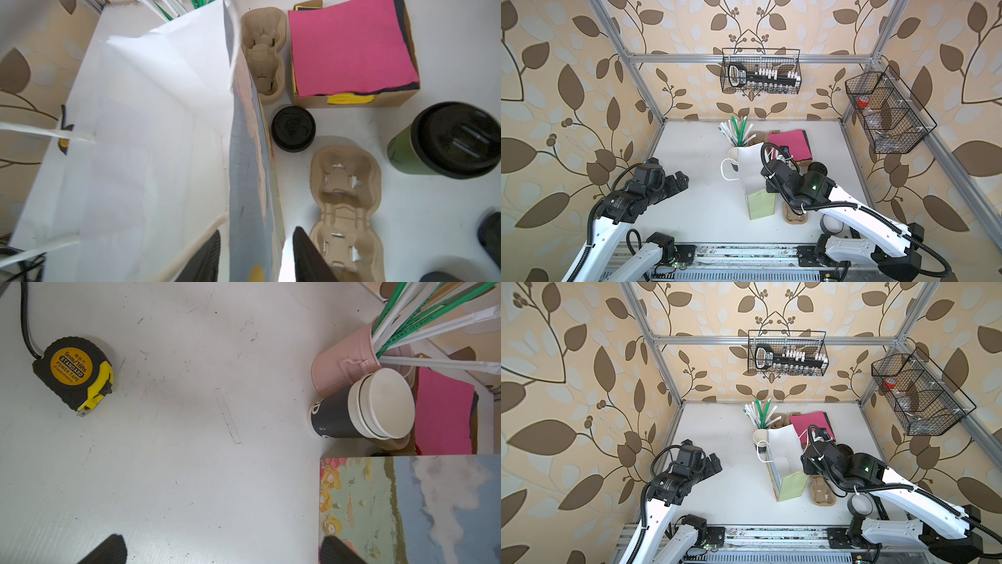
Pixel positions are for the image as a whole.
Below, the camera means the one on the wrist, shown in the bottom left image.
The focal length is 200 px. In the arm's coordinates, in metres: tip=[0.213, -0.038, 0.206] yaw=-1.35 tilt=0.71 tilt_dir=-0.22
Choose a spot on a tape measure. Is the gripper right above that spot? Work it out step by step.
Tape measure: pixel (73, 372)
Where the gripper would land: (171, 497)
Gap right in the picture ≈ -0.119 m
Gap up in the picture ≈ 0.138 m
Picture right, in the arm's axes = (cos(yaw), sin(yaw)) = (cos(-1.35), sin(-1.35)) = (0.219, -0.976)
Picture up, in the arm's axes = (-sin(yaw), cos(yaw)) = (0.976, 0.219)
Move = gap right × picture right + gap up × picture up = -0.119 × (0.219, -0.976) + 0.138 × (0.976, 0.219) = (0.109, 0.146) m
Goal = tip + move = (0.213, -0.038) + (0.109, 0.146) = (0.322, 0.108) m
Distance to move = √(0.109² + 0.146²) = 0.182 m
Lined up (within 0.02 m)? 0.182 ≥ 0.02, so no
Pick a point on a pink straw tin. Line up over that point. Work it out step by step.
Pink straw tin: pixel (339, 368)
Where the gripper would land: (171, 497)
Gap right in the picture ≈ 0.251 m
Gap up in the picture ≈ 0.189 m
Picture right, in the arm's axes = (cos(yaw), sin(yaw)) = (cos(-1.35), sin(-1.35)) = (0.219, -0.976)
Picture up, in the arm's axes = (-sin(yaw), cos(yaw)) = (0.976, 0.219)
Move = gap right × picture right + gap up × picture up = 0.251 × (0.219, -0.976) + 0.189 × (0.976, 0.219) = (0.239, -0.204) m
Goal = tip + move = (0.213, -0.038) + (0.239, -0.204) = (0.452, -0.242) m
Distance to move = √(0.239² + (-0.204)²) = 0.314 m
Lined up before the move (within 0.02 m)? 0.314 ≥ 0.02, so no
